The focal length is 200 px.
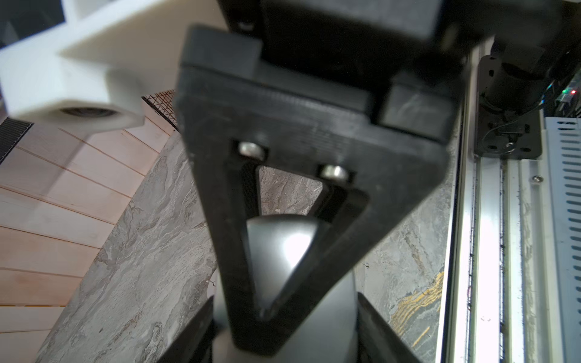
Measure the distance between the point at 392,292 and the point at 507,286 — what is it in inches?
5.04

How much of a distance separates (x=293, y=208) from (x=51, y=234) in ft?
1.789

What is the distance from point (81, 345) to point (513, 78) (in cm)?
85.9

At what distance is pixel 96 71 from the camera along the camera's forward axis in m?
0.062

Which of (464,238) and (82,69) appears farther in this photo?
(464,238)

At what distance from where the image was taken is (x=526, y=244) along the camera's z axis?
254mm

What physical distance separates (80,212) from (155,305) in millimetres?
306

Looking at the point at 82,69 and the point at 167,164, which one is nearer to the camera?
the point at 82,69

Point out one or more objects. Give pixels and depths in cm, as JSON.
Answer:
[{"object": "mouse", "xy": [276, 245], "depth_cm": 7.6}]

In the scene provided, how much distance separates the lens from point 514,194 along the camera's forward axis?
11.01 inches

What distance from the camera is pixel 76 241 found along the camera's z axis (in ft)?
1.605

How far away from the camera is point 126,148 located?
0.553 m

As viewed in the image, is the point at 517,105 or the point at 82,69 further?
the point at 517,105

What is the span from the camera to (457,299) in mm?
256

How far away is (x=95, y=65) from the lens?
6.2 cm

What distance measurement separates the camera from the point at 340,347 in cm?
7.0

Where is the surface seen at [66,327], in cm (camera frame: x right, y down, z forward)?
(-47.8, 28.9, 44.1)

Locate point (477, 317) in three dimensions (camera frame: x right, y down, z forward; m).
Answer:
(0.230, 0.148, 0.243)
